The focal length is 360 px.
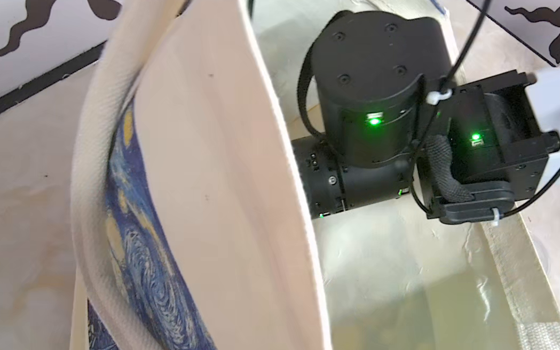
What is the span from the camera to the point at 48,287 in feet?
1.19

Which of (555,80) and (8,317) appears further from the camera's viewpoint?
(8,317)

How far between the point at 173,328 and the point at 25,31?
1.460 ft

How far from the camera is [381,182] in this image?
231mm

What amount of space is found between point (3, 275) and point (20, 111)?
0.18 m

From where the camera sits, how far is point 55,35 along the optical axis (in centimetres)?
48.9

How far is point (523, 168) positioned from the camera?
19.9 cm

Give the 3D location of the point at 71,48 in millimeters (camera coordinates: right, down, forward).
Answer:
(-262, -148, 509)

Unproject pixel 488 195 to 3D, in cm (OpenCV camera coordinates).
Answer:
(13.4, 1.2, 21.3)

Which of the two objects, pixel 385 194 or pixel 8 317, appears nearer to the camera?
pixel 385 194

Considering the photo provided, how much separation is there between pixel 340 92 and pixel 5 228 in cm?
37.5

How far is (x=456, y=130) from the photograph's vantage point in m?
0.21

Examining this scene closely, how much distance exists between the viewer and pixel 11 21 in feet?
1.47

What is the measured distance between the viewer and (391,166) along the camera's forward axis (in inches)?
8.98

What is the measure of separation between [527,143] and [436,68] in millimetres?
80

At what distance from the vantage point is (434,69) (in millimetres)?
173

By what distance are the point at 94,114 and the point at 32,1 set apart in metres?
0.37

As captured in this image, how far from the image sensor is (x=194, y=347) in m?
0.14

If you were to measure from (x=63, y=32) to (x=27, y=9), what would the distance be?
4.4cm

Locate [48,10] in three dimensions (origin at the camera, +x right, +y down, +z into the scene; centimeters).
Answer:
(-26.5, -17.6, 47.1)
